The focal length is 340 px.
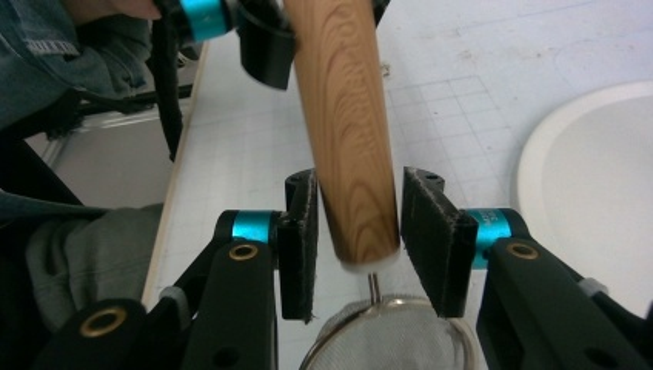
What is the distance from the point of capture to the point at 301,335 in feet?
0.554

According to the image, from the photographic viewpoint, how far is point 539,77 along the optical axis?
0.252 meters

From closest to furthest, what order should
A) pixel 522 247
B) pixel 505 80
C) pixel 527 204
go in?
pixel 522 247 → pixel 527 204 → pixel 505 80

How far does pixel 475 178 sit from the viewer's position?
20.7 centimetres

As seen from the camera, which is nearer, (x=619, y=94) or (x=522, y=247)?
(x=522, y=247)

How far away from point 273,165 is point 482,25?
0.766ft

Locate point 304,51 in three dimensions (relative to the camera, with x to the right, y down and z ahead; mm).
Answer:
(-5, -33, 82)

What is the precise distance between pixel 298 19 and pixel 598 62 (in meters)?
0.276

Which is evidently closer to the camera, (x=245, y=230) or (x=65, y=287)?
(x=245, y=230)

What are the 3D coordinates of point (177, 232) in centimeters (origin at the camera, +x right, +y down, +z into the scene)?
(-9.8, 3.1, 22.0)

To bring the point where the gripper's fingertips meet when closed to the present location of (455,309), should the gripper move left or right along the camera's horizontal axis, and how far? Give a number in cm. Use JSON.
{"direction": "right", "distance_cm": 2.2}

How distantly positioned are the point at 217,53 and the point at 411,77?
20.6 cm

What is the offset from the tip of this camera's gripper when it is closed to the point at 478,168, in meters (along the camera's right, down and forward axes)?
(0.087, -0.018, 0.099)

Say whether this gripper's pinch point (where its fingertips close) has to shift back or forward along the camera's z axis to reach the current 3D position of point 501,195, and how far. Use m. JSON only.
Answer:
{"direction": "forward", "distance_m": 0.085}

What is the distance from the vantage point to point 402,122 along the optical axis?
0.247 m

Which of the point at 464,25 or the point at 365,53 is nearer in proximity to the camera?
the point at 365,53

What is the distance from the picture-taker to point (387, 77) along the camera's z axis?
28.1 centimetres

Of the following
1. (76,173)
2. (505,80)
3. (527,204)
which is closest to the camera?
(527,204)

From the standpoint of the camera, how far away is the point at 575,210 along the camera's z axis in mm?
174

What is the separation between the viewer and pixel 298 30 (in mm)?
83

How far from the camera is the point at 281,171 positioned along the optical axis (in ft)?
0.779

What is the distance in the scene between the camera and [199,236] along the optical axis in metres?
0.215

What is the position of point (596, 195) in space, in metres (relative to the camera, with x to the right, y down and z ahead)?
(0.144, 0.005, 0.177)

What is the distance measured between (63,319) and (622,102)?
0.442m

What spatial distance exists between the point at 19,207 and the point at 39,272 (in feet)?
0.233

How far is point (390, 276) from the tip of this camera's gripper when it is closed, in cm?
8.2

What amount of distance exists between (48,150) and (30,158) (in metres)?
1.281
